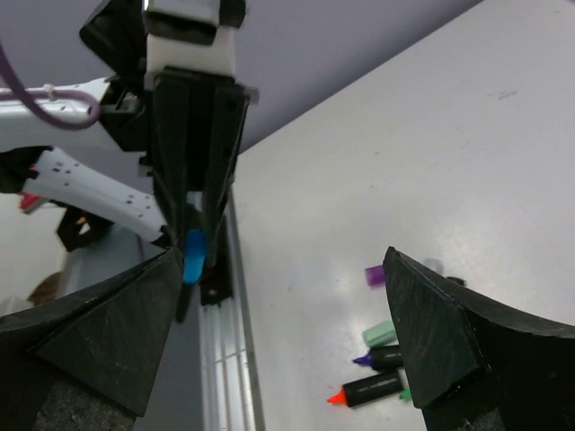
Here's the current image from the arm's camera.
<question>What's the depth to point [257, 57]?</question>
<answer>721mm</answer>
<question>I need the actual distance from point [257, 57] to point [145, 220], not the on-screen one.</question>
<answer>403mm</answer>
<question>i need the depth for point [402, 212]</question>
<answer>543mm</answer>
<question>What's the depth to point [406, 184]?</question>
<answer>564mm</answer>
<question>Which is the more faraway one, point [354, 338] or point [145, 220]?</question>
<answer>point [145, 220]</answer>
<question>how far is point [294, 171] from point [264, 131] in real life</question>
<answer>191mm</answer>
<question>Give me the range from the camera to point [264, 131].</question>
<answer>855mm</answer>
